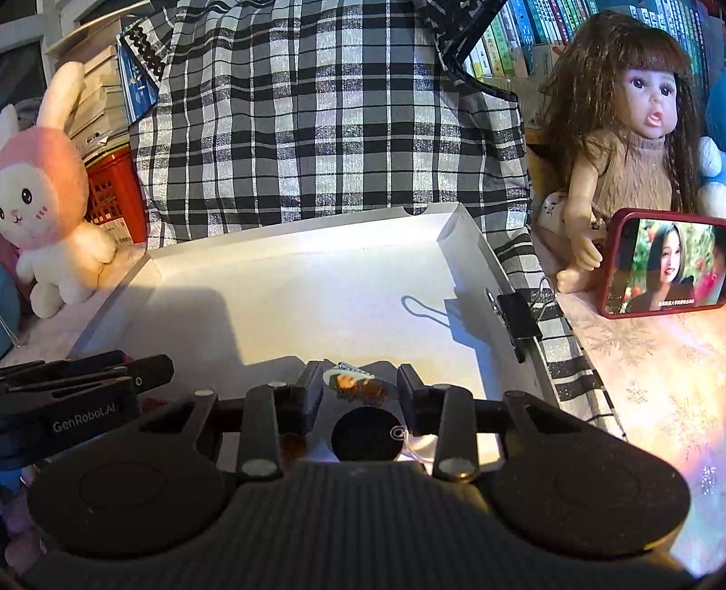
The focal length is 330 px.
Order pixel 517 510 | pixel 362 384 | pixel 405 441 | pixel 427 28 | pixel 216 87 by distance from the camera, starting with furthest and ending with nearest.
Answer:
pixel 216 87 > pixel 427 28 > pixel 362 384 > pixel 405 441 > pixel 517 510

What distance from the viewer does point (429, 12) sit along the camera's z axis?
19.6 centimetres

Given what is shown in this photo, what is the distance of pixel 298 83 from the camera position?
10.32 inches

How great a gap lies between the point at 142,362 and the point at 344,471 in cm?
15.5

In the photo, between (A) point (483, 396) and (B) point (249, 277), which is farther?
(B) point (249, 277)

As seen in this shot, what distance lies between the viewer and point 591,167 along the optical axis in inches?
8.58

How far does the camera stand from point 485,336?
188 millimetres

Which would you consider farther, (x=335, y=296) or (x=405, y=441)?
(x=335, y=296)

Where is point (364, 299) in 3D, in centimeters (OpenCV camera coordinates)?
(0.4, 0.8, 23.7)

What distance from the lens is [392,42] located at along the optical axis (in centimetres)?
23.9

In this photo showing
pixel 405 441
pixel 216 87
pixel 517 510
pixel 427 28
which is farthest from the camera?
pixel 216 87

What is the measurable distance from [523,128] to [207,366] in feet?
0.97

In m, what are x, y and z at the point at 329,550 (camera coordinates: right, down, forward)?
(-0.004, 0.037, 0.037)

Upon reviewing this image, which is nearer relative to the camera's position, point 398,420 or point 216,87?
point 398,420

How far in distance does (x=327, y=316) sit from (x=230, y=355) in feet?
0.23

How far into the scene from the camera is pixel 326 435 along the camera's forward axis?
0.16 m

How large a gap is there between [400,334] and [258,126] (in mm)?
223

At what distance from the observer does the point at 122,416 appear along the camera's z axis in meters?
0.12

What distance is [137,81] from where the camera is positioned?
276 millimetres

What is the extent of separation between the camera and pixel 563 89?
8.16 inches

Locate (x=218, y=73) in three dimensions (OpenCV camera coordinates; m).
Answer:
(-0.134, -0.205, 0.256)

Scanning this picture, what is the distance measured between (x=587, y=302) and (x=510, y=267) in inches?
2.61

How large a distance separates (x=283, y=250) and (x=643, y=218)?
279mm
